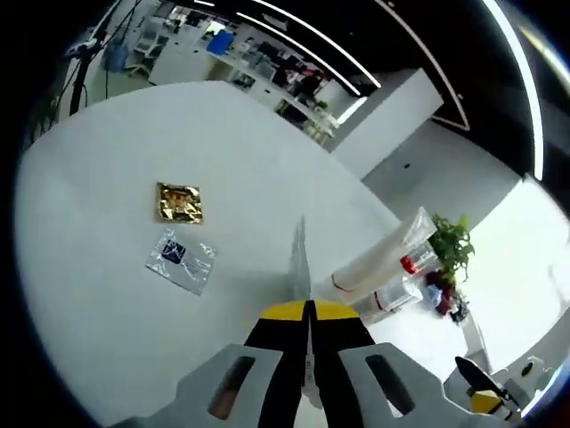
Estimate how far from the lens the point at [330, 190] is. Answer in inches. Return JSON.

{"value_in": 24.0}

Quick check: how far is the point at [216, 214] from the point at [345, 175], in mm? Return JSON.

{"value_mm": 813}

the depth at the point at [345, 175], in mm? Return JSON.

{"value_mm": 940}

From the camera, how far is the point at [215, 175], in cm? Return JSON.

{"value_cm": 27.6}

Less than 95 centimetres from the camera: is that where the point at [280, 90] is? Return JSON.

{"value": false}

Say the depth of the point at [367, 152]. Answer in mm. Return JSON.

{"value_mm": 2574}

